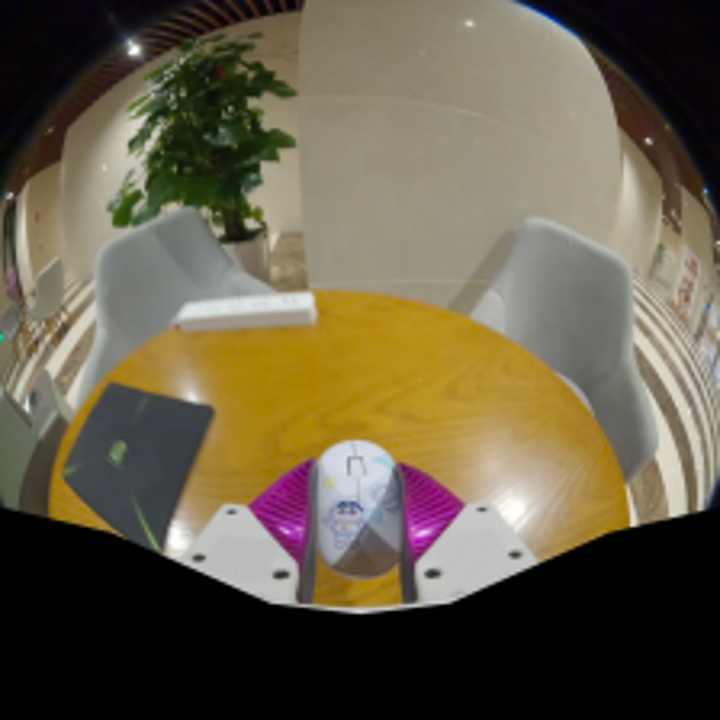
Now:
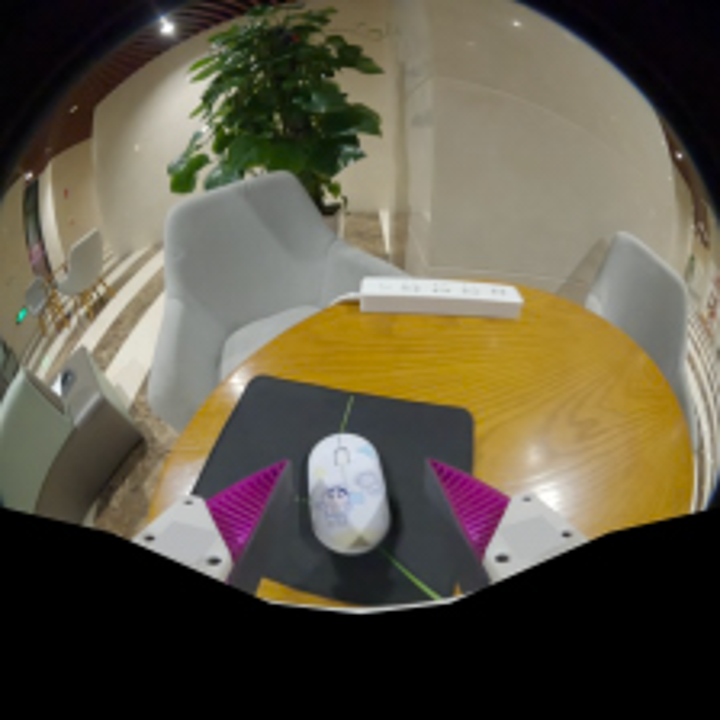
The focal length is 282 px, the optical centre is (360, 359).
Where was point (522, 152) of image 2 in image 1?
[396, 154]
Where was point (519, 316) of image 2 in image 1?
[313, 322]
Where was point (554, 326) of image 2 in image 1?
[357, 327]
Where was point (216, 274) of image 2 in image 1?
[134, 305]
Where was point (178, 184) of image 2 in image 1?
[118, 219]
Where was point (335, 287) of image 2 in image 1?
hidden
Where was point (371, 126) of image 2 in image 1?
[269, 153]
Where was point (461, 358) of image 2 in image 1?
[232, 365]
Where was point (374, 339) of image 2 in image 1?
[180, 354]
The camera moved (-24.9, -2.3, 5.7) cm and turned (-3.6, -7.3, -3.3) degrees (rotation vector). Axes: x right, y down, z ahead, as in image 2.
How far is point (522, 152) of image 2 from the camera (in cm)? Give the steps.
In image 1: (396, 154)
Lens distortion: too large to triangulate
Depth ≈ 52.9 cm
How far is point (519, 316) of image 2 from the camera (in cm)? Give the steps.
In image 1: (313, 322)
Lens distortion: too large to triangulate
Depth ≈ 37.6 cm
